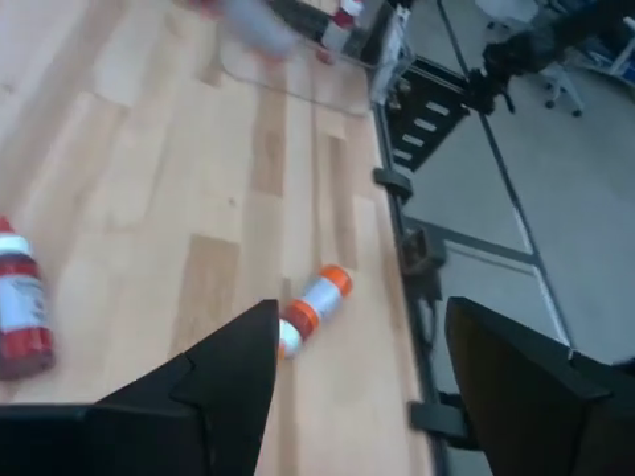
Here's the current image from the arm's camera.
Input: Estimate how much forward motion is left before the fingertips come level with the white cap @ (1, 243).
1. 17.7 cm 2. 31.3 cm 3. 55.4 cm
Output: 1
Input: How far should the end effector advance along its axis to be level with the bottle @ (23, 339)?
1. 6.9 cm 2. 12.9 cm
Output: 2
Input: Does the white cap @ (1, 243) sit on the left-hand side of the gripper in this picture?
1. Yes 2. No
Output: 1
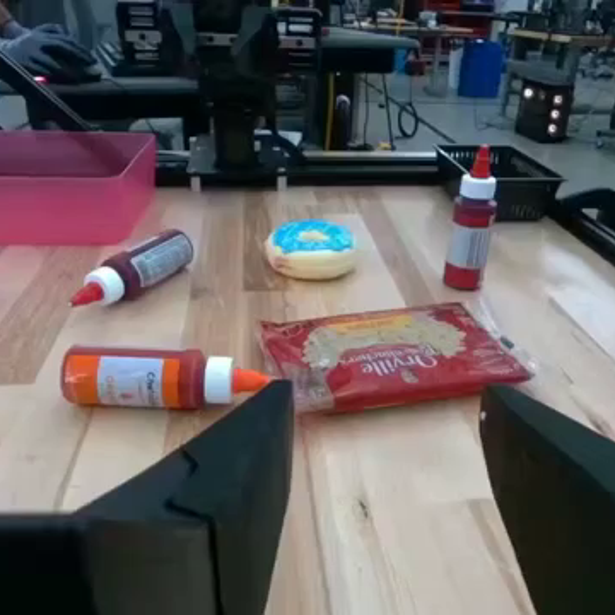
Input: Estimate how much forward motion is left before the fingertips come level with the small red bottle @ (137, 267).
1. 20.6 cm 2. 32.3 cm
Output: 2
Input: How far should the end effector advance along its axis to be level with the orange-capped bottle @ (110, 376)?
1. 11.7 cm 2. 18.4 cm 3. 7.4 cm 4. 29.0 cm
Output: 2
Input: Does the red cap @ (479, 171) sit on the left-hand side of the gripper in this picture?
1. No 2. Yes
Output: 1
